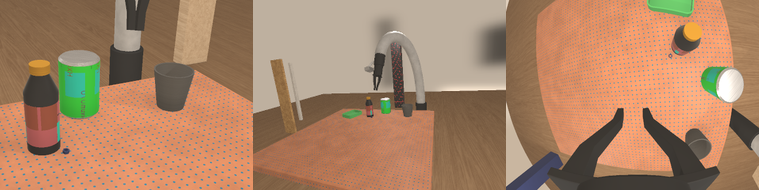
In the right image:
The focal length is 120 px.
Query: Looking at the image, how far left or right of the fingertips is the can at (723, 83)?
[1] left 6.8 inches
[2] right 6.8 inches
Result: 2
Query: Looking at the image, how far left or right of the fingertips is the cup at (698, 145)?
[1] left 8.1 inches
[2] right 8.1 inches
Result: 2
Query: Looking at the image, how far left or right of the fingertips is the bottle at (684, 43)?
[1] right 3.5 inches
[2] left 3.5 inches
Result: 1
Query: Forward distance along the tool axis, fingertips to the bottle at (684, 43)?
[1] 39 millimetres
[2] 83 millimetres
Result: 2
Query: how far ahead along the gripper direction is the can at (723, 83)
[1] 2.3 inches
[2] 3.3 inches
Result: 1
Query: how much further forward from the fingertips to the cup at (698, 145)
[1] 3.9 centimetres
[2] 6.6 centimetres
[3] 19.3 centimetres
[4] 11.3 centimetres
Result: 4
